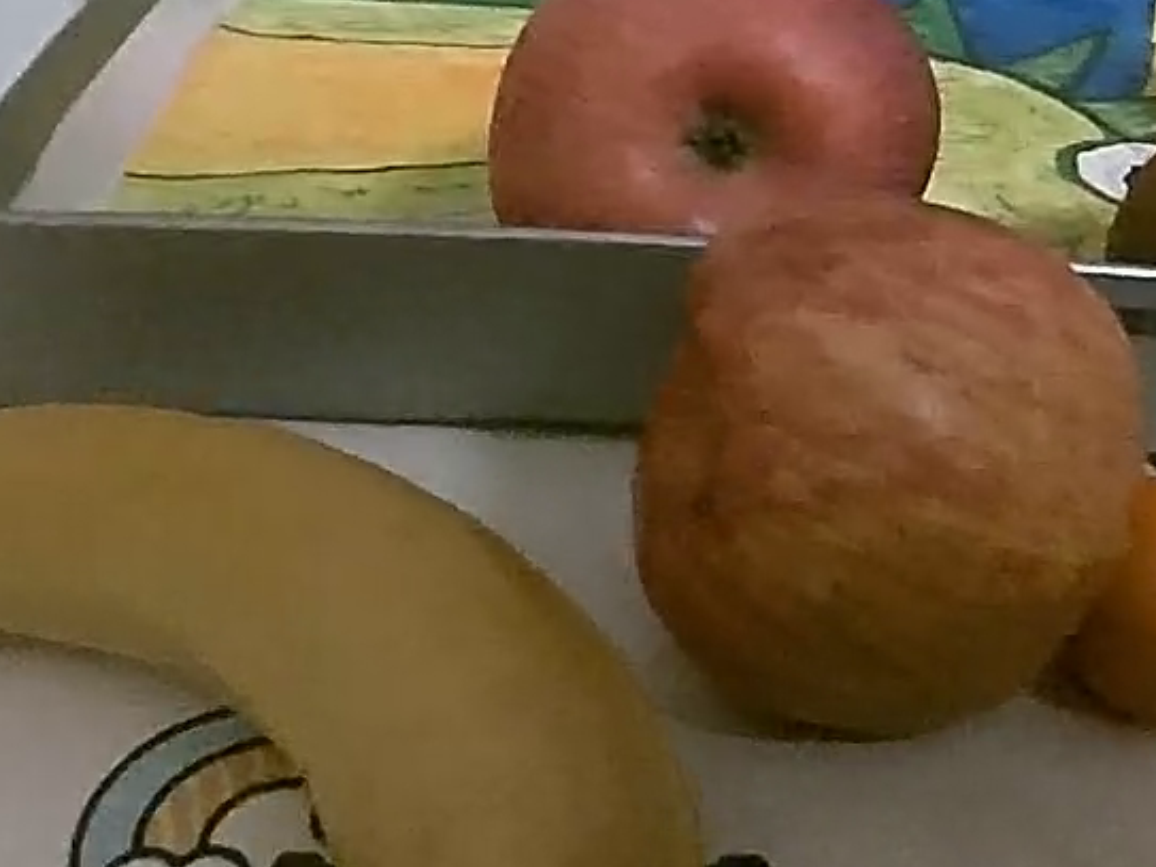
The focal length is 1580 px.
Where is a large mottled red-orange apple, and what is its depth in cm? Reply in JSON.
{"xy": [888, 473], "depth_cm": 16.1}
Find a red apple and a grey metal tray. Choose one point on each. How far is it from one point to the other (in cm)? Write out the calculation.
Red apple: pixel (718, 90), depth: about 22.5 cm
Grey metal tray: pixel (292, 324), depth: about 23.9 cm
Gap across the image: about 7.2 cm
Depth gap = 23.9 - 22.5 = 1.4 cm
Straight-line distance = sqrt(gap across the image^2 + depth gap^2) = sqrt(7.2^2 + 1.4^2) = 7.3 cm
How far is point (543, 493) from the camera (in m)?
0.239
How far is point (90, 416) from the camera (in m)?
0.197
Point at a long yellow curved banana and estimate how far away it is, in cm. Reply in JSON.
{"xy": [420, 740], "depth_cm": 15.4}
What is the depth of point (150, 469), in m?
0.185
